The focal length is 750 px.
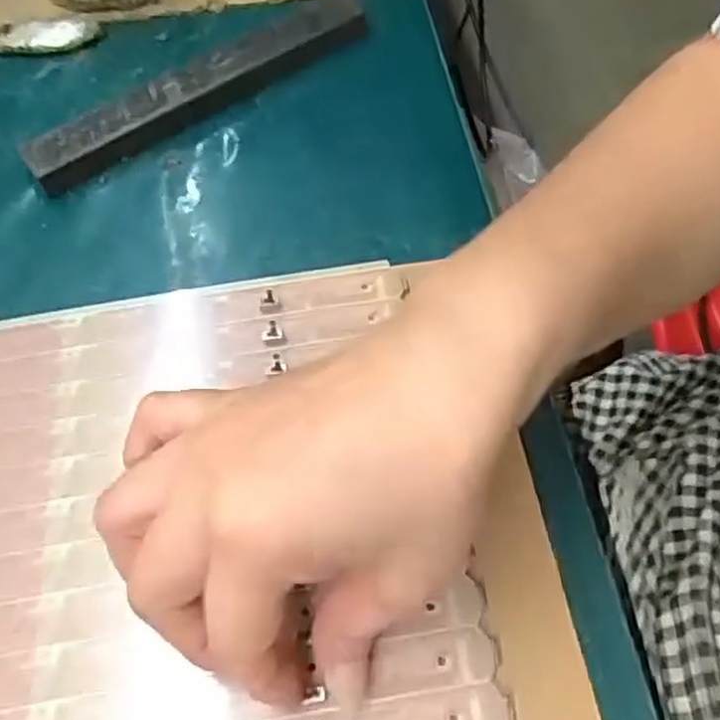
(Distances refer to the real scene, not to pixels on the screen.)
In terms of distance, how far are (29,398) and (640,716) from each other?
257mm

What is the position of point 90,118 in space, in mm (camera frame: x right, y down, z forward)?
(-146, -131, 396)

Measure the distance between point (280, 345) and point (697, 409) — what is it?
218 mm

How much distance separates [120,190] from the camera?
1.291 ft

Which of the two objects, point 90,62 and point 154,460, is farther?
point 90,62

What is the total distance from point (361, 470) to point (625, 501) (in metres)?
0.213

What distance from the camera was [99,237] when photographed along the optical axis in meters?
0.379

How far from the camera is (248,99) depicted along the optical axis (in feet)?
1.353

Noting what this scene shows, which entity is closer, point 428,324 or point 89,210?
point 428,324

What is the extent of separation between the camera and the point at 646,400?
0.415m

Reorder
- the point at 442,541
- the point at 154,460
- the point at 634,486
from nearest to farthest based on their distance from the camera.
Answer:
1. the point at 442,541
2. the point at 154,460
3. the point at 634,486

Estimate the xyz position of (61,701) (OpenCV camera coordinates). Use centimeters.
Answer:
(-9.8, 11.1, 25.8)

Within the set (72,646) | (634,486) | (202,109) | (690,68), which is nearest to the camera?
(72,646)

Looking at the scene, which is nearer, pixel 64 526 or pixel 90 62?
pixel 64 526

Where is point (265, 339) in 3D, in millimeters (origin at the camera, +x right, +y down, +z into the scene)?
(-40, -9, 320)

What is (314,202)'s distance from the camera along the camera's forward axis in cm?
37.8

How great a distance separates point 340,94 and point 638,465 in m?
0.254

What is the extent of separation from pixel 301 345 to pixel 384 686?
0.439 ft

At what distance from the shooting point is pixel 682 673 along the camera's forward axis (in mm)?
292

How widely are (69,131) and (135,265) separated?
0.088m

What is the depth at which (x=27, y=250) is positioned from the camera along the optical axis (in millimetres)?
375

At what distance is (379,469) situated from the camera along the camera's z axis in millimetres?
197

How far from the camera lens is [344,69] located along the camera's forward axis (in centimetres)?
42.6
